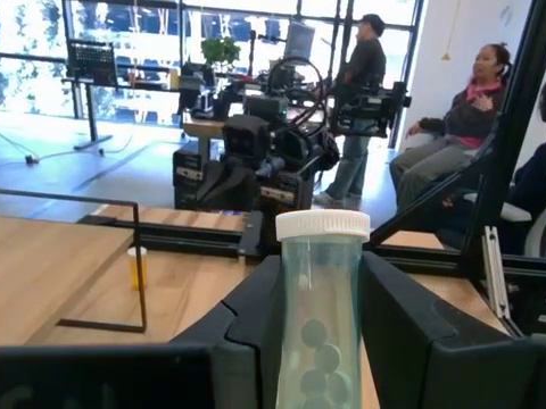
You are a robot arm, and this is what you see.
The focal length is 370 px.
How much distance separates the camera from the teal medicine bottle at x=321, y=307?
Options: 0.10 m | 0.04 m | 0.07 m
=> 0.10 m
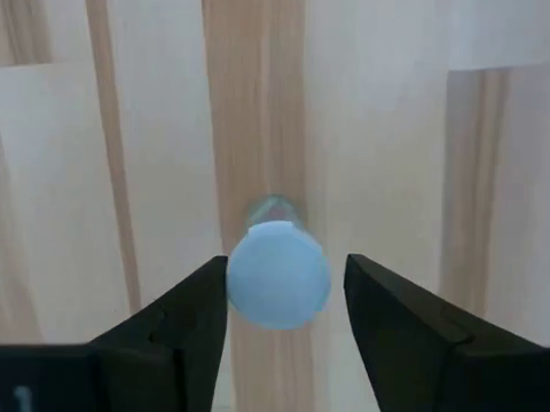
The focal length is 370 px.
How much distance separates the camera from the white-capped bottle at x=276, y=272?
Options: 0.09 m | 0.04 m
=> 0.09 m
